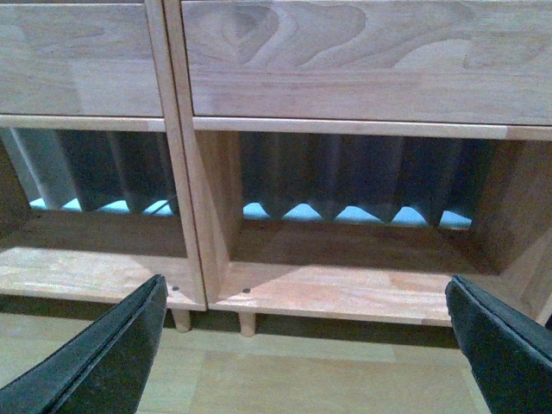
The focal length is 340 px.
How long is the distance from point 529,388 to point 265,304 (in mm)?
611

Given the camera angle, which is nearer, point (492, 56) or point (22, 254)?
point (492, 56)

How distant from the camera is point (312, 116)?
43.1cm

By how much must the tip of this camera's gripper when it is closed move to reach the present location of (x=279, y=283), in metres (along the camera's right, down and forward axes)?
(-0.002, 0.126, 0.607)

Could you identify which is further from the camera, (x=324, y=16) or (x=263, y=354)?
(x=263, y=354)

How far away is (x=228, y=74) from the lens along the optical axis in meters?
0.416

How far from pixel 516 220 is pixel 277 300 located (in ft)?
1.573

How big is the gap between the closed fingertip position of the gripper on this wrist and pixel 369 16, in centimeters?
36.5

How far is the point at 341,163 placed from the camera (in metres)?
0.824

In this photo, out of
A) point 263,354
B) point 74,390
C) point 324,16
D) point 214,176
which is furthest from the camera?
point 263,354

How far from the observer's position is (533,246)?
587 mm

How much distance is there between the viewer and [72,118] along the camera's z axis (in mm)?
464

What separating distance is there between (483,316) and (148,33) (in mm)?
437

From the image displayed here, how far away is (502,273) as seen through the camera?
691 millimetres

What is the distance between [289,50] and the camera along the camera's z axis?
0.392 m

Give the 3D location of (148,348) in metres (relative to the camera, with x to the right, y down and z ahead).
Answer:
(-0.033, 0.036, 0.089)

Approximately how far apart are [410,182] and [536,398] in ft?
2.661

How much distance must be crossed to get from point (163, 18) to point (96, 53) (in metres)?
0.102

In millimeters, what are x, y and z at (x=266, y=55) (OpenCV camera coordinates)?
(-11, -181, 398)

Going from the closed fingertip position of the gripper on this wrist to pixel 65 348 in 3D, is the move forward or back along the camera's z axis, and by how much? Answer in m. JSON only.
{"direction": "back", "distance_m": 0.032}

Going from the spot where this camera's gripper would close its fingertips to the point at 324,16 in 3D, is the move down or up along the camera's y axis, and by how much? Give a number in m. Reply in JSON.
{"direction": "up", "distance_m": 0.234}

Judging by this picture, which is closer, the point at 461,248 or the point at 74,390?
the point at 74,390

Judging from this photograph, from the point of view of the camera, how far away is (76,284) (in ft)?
2.264

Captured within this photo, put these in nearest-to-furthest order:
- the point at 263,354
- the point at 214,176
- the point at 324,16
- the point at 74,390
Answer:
the point at 74,390, the point at 324,16, the point at 214,176, the point at 263,354

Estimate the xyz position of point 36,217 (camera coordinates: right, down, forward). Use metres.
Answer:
(-0.631, 0.017, 0.897)

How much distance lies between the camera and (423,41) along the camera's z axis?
0.376 m

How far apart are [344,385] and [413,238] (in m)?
0.389
